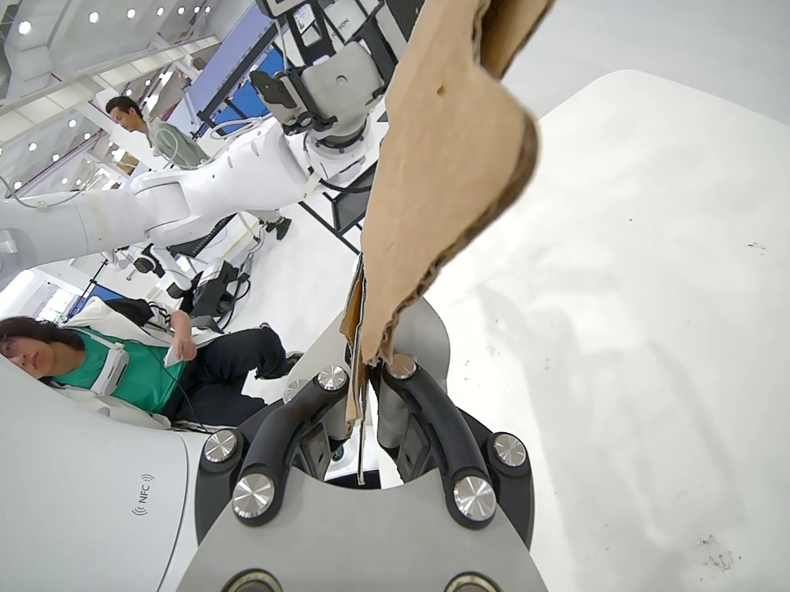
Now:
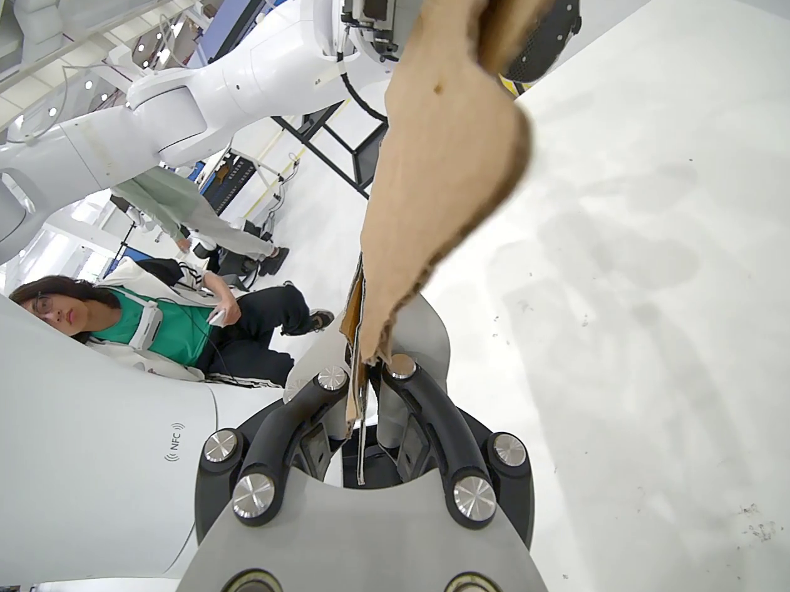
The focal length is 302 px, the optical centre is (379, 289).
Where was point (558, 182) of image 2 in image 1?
[520, 235]
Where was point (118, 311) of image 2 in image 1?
[82, 353]
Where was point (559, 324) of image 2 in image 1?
[526, 367]
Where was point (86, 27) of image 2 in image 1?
[75, 69]
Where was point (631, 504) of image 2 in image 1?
[601, 542]
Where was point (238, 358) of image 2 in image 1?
[209, 404]
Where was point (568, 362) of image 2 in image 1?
[535, 403]
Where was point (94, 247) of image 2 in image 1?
[60, 284]
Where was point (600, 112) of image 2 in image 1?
[554, 176]
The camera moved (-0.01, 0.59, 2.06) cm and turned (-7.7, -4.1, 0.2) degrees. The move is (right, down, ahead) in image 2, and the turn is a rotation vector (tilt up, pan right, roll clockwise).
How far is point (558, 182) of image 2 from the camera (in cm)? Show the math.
In image 1: (520, 235)
Lens distortion: too large to triangulate
Depth ≈ 37.9 cm
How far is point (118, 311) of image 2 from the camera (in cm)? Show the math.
In image 1: (82, 353)
Lens distortion: too large to triangulate
Depth ≈ 100.6 cm
